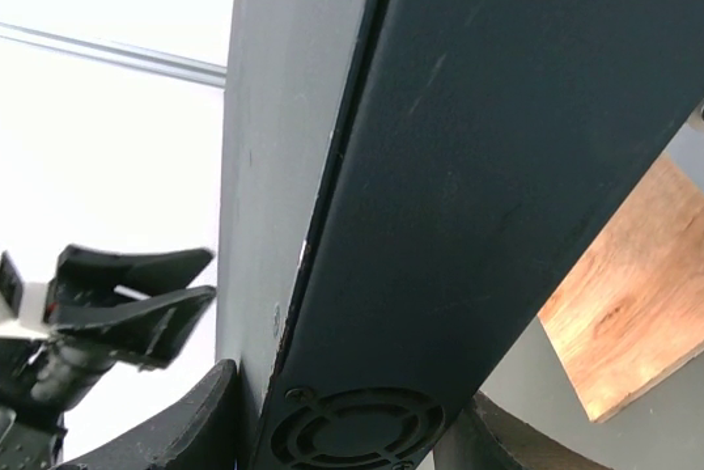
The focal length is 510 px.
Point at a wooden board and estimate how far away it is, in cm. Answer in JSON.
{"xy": [678, 270], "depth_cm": 34.6}
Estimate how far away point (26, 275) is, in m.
0.84
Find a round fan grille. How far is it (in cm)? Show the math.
Location: (355, 431)
Endpoints: (271, 443), (443, 419)
Size in pixels = √((443 − 271)² + (443 − 419)²) = 174 px
True size ≈ 3.7 cm
Distance = focal length × true size ÷ size in pixels = 510 × 3.7 ÷ 174 = 10.8 cm
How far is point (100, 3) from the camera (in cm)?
77.9
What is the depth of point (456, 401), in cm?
10.4
